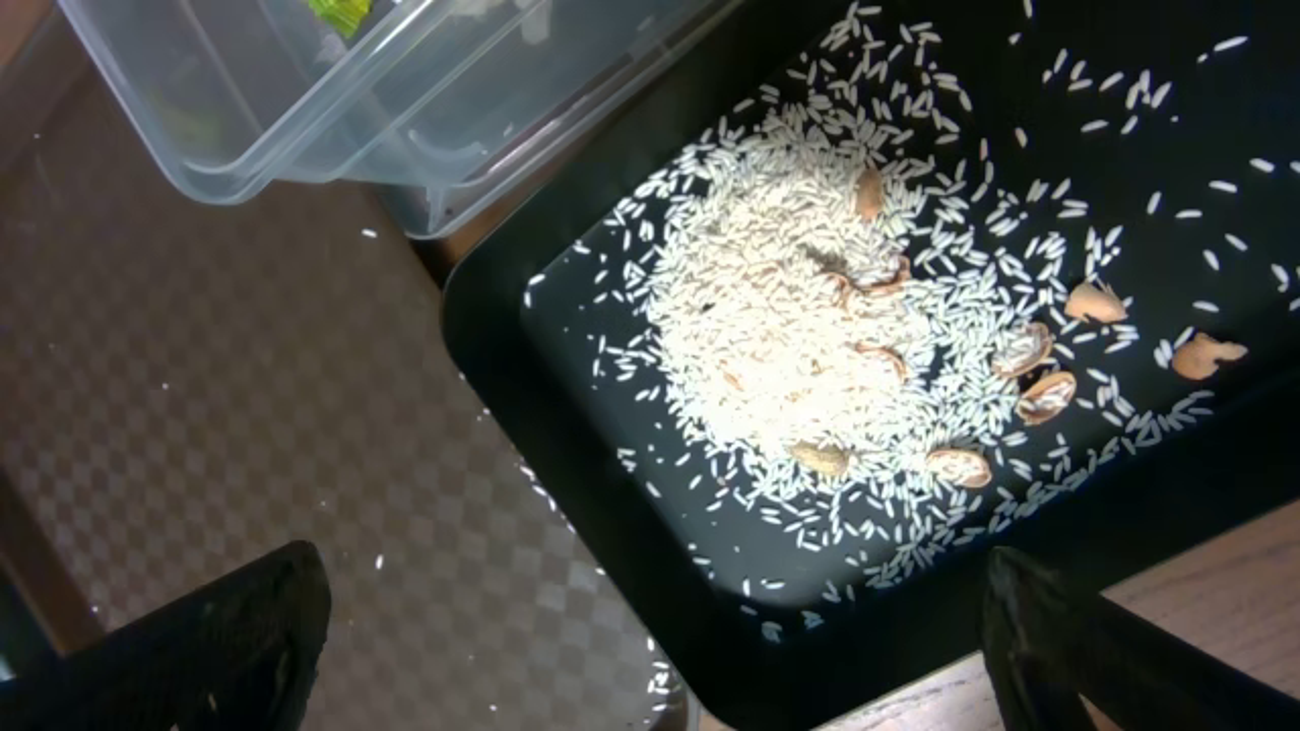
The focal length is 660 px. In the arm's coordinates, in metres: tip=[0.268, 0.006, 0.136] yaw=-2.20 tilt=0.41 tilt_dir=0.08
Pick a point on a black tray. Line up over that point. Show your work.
Black tray: pixel (1171, 496)
Spot straight below the gripper: (756, 414)
Gap right in the image ≈ 0.120 m
Gap up in the image ≈ -0.013 m
Image right, in the arm's axes = (cos(yaw), sin(yaw)) = (cos(-2.20), sin(-2.20)) = (-0.589, -0.808)
Image up, in the arm's axes = (-sin(yaw), cos(yaw)) = (0.808, -0.589)
Move = gap right × image right + gap up × image up = 0.120 × (-0.589, -0.808) + (-0.013) × (0.808, -0.589) = (-0.081, -0.089) m
Goal = tip + move = (0.268, 0.006) + (-0.081, -0.089) = (0.187, -0.083) m
Length of the move = √((-0.081)² + (-0.089)²) = 0.120 m
Lined up before moving (within 0.02 m)? 0.120 ≥ 0.02, so no
